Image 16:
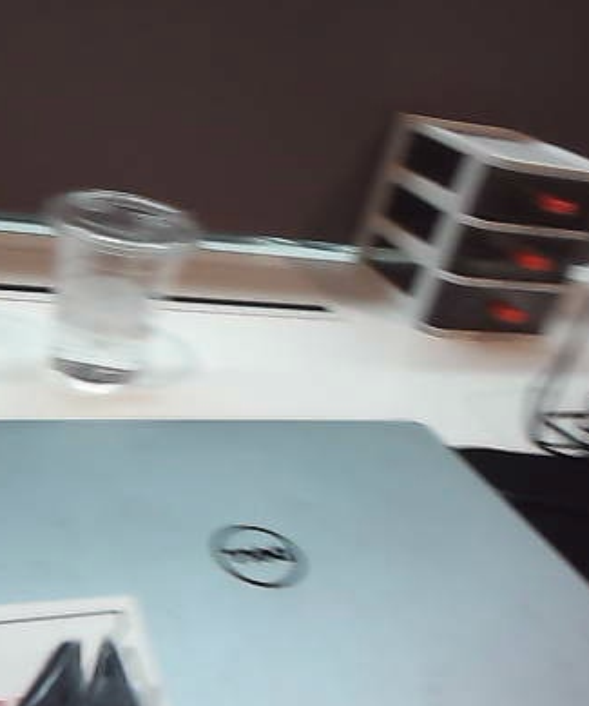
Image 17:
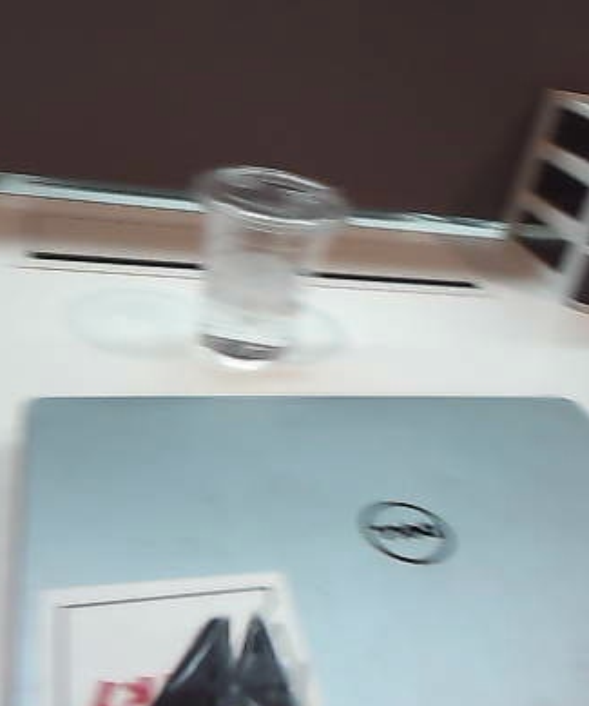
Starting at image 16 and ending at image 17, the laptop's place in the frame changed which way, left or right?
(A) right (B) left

(A) right

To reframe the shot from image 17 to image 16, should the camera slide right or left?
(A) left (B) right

(B) right

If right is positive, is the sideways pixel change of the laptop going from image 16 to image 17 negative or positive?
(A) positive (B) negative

(A) positive

